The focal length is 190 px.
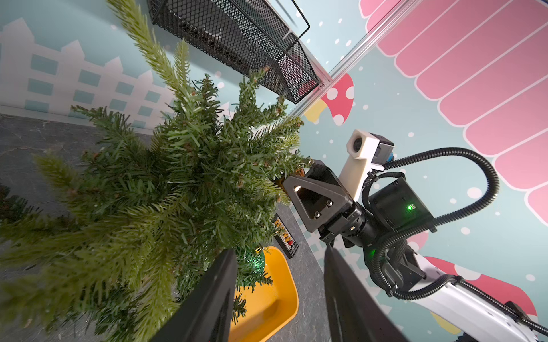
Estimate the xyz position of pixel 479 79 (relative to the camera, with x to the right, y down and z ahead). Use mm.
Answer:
(598, -239, 563)

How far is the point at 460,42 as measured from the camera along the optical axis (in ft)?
1.925

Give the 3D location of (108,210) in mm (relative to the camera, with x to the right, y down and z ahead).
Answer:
(-127, 31, 145)

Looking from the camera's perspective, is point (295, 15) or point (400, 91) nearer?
point (295, 15)

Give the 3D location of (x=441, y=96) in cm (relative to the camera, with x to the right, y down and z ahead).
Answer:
(52.7, -20.8, 61.1)

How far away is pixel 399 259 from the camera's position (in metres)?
0.276

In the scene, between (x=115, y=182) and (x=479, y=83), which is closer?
(x=115, y=182)

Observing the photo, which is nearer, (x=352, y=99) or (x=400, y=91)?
(x=400, y=91)

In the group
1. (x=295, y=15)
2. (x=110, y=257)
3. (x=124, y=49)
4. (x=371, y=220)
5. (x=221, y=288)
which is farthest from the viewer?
(x=295, y=15)

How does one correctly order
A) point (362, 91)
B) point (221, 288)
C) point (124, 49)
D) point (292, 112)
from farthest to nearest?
1. point (292, 112)
2. point (362, 91)
3. point (124, 49)
4. point (221, 288)

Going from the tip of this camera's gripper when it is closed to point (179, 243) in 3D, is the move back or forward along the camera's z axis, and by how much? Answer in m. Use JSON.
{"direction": "forward", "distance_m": 0.053}

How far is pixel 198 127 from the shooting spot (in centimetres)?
15.3

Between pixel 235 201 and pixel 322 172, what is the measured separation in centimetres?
16.5

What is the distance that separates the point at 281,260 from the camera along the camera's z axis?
0.547m

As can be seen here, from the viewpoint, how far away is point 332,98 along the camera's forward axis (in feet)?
2.661

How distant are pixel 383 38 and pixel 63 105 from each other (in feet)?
3.119

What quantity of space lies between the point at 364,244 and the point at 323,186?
0.422 ft

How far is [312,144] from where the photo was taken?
2.808 ft

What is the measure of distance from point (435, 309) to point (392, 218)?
0.461ft

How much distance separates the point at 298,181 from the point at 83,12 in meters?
0.436

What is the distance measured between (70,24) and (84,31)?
0.057 feet

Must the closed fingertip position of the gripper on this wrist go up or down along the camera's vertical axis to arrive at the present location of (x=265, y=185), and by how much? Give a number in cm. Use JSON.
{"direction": "up", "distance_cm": 3.6}

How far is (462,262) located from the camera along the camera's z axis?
57.4 cm

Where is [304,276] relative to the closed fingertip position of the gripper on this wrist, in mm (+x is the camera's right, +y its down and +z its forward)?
(100, 319, 589)

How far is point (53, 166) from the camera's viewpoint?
14.9 cm

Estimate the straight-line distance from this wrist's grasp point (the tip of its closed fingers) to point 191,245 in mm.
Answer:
83

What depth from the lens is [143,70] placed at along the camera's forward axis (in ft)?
1.416
